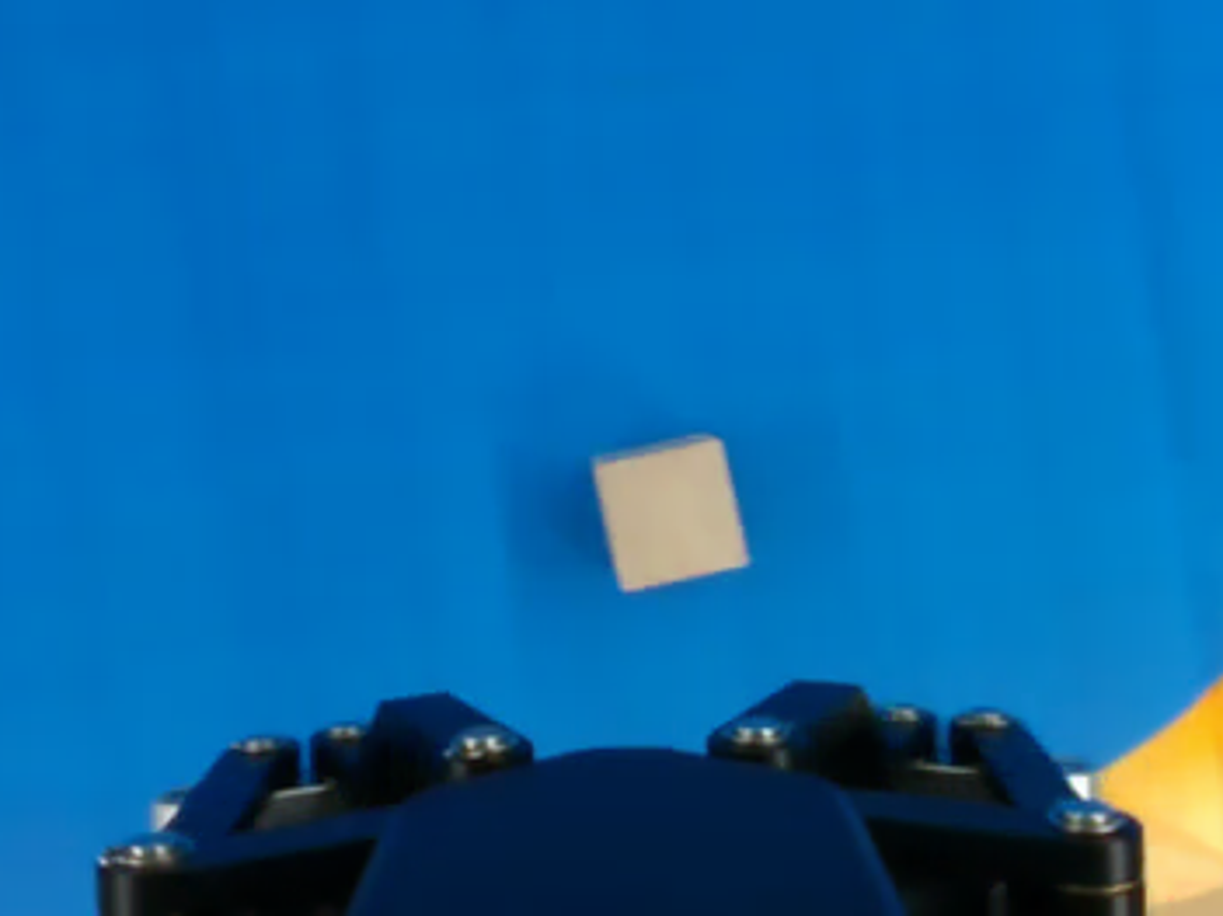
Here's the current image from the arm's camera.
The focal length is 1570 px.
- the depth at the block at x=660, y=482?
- About 0.381 m.
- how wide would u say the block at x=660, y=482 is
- About 0.031 m.
